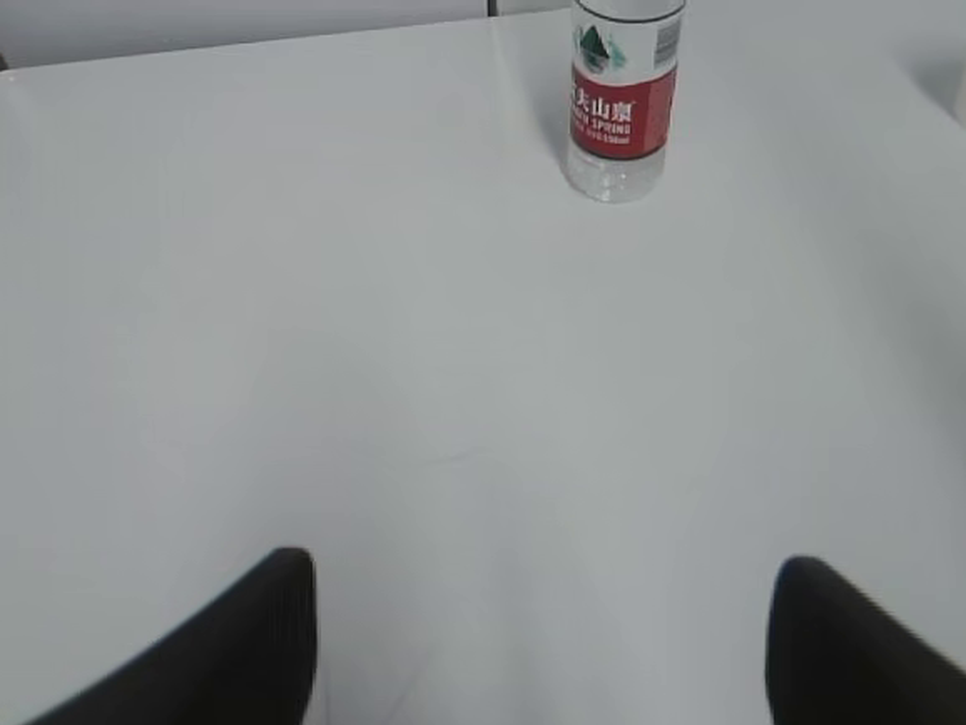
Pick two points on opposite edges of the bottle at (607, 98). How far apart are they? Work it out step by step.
Physical size: about 5.8 cm
Opposite edges: (571, 97), (670, 102)
Size in pixels = sqrt((670 - 571)^2 + (102 - 97)^2) = 99 px
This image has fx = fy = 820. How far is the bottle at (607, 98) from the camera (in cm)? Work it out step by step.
Distance from the camera = focal length * physical size / size in pixels = 820 * 5.8 / 99 = 48.0 cm
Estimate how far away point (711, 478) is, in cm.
39.0
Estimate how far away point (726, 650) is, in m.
0.338
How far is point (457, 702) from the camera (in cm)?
32.7
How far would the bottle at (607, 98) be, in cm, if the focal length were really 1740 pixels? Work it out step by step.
Distance from the camera = focal length * physical size / size in pixels = 1740 * 5.8 / 99 = 101.9 cm
